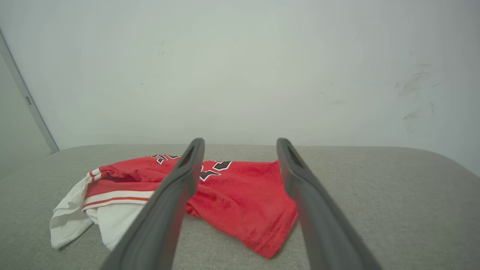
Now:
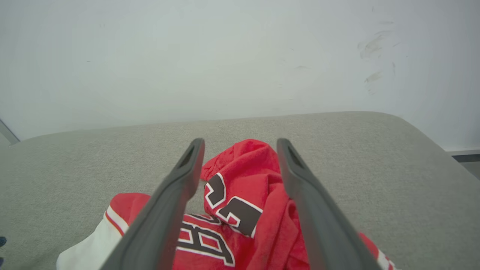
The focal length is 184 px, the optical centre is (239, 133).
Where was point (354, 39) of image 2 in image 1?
[392, 79]
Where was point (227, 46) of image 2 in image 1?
[270, 79]
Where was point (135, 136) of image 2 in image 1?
[180, 153]
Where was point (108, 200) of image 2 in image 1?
hidden
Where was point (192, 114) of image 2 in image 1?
[228, 138]
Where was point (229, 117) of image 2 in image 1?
[263, 144]
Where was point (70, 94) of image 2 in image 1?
[118, 111]
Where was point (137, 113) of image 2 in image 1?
[176, 134]
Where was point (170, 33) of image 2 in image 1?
[220, 65]
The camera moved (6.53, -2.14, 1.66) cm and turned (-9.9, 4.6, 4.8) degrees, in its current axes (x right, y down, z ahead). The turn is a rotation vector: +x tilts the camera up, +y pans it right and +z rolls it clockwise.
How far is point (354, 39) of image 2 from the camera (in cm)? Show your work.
Match in image 1: (392, 79)
Lens distortion: too large to triangulate
Depth ~ 47.6 cm
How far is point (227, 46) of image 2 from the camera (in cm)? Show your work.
Match in image 1: (270, 79)
Lens distortion: small
With the camera's turn undone = (270, 79) rotated by (9.9, -4.6, -4.8) degrees = (250, 41)
Disparity in x = 250 - 227 = 23 px
Pixels from centre = 250 - 239 = 11 px
Depth = (focal length * move right - pixels from centre * move ahead) / disparity = (184 * 6.53 - 11 * 1.66) / 23 = (1201.52 - 18.26) / 23 = 1183.26 / 23 = 51.4 cm
